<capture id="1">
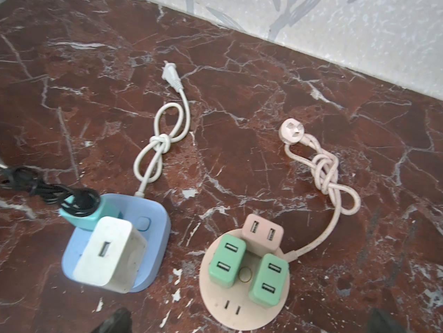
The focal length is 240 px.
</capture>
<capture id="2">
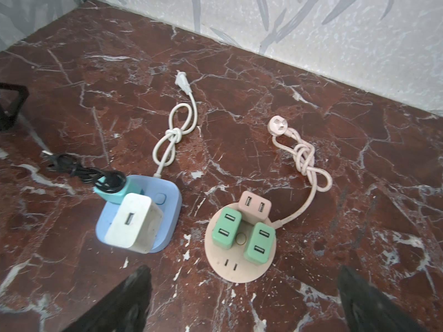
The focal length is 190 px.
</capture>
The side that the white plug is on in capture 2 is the left.
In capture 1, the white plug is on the left.
